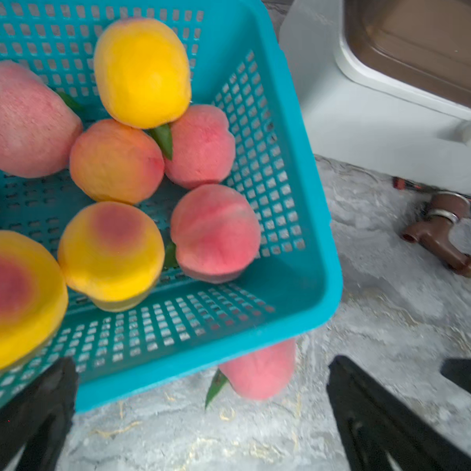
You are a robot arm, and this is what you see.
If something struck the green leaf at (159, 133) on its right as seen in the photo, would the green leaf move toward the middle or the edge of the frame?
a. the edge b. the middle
a
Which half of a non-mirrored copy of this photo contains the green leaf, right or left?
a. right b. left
b
